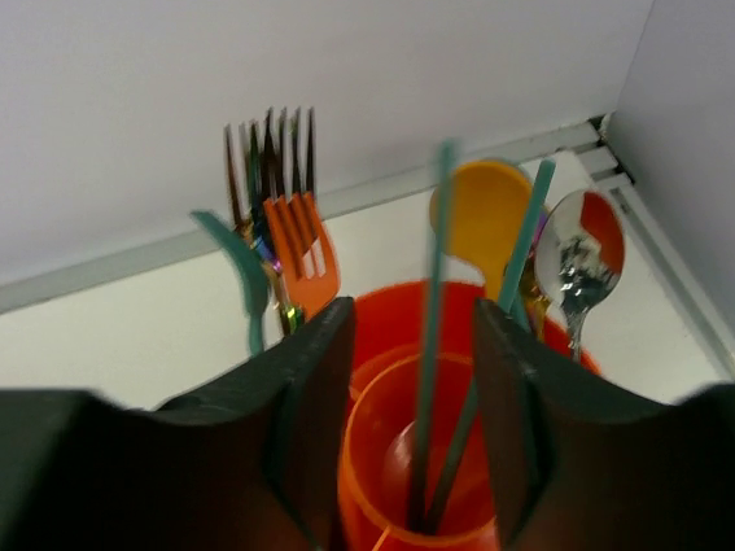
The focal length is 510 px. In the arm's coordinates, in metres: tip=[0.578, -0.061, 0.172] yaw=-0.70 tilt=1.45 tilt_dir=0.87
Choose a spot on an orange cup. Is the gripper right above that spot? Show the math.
Orange cup: at (384, 446)
Where the gripper would land: (418, 371)
Error right in the image ≈ -0.014 m
Error up in the image ≈ -0.024 m
Image right, in the arm's axes = (cos(yaw), sin(yaw)) = (cos(-0.70), sin(-0.70)) = (0.765, -0.644)
Image up, in the arm's axes = (-sin(yaw), cos(yaw)) = (0.644, 0.765)
Move = error right × image right + error up × image up = -0.014 × (0.765, -0.644) + (-0.024) × (0.644, 0.765) = (-0.026, -0.009) m
Goal = tip + move = (0.578, -0.061) + (-0.026, -0.009) = (0.552, -0.070) m
Distance to move = √((-0.026)² + (-0.009)²) = 0.028 m
Lined up (within 0.02 m)? 0.028 ≥ 0.02, so no
